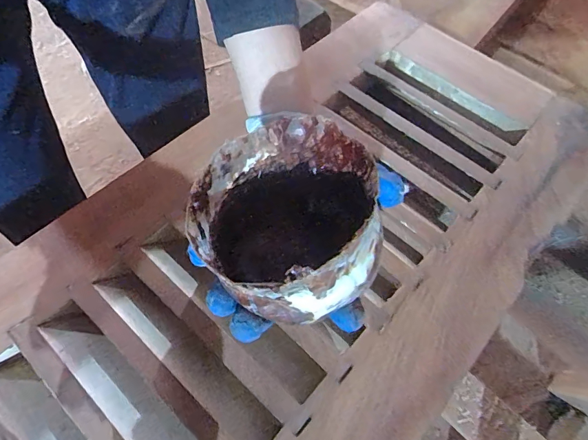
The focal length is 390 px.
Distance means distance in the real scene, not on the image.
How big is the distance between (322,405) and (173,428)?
0.09 meters

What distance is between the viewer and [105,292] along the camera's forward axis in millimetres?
263

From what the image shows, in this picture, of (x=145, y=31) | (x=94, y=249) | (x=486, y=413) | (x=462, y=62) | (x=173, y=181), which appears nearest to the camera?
(x=94, y=249)

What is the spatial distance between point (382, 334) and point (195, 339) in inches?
4.84

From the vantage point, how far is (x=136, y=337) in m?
0.25

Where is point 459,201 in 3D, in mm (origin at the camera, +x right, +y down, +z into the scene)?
(135, -15, 316)

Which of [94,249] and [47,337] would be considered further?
[94,249]

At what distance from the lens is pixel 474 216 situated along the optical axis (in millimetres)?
305

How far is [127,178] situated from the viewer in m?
0.31

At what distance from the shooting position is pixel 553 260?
1.357 feet

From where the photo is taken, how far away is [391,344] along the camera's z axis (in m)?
0.25

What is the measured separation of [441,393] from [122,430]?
0.19 metres

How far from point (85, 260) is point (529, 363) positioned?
40.88 inches

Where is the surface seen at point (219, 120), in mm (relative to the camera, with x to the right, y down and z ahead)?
(-66, -89, 346)

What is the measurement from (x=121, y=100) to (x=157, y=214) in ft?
1.21

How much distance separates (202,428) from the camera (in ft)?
0.74

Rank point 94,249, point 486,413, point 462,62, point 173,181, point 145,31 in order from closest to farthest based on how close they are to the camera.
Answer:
1. point 94,249
2. point 173,181
3. point 462,62
4. point 145,31
5. point 486,413

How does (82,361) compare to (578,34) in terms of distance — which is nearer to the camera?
(82,361)

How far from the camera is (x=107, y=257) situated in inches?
10.86

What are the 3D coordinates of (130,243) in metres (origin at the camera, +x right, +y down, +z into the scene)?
(-0.119, 0.017, 0.283)

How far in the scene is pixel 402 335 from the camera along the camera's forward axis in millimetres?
256

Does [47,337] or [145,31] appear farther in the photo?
[145,31]

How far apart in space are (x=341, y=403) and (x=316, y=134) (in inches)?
6.30
